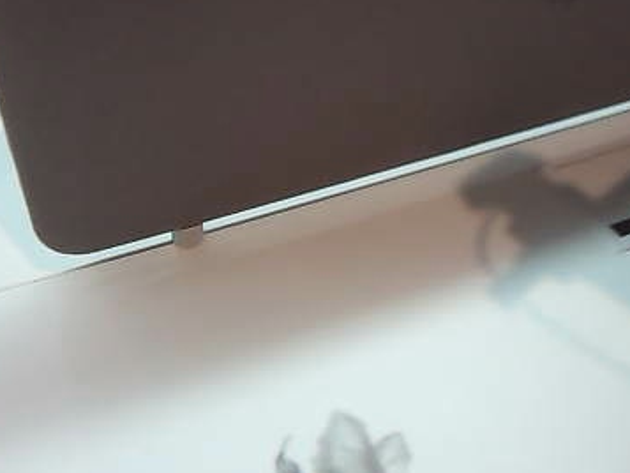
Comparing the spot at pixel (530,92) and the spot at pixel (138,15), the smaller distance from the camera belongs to the spot at pixel (138,15).
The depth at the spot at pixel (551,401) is 52.5 centimetres.
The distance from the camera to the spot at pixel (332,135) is 58.7 centimetres.
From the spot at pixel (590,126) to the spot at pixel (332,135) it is 29.9 centimetres.
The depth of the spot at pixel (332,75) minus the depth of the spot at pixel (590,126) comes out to -19.9 centimetres.
